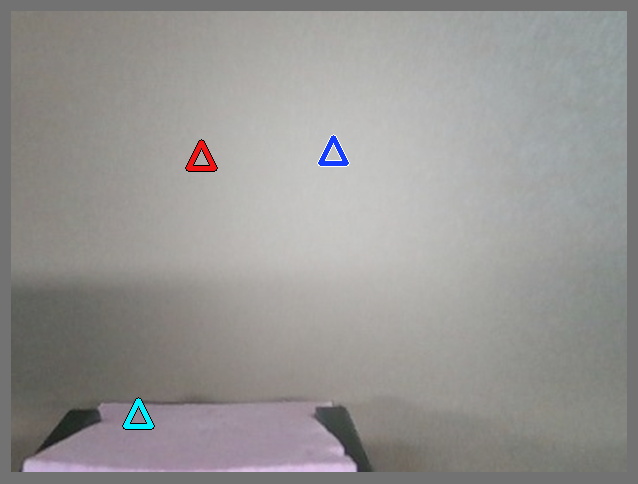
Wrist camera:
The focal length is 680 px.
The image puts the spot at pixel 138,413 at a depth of 15.8 centimeters.
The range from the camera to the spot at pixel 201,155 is 17.7 centimeters.
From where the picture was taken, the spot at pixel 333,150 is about 17.4 centimeters away.
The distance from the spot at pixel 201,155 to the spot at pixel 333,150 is 3.5 centimeters.
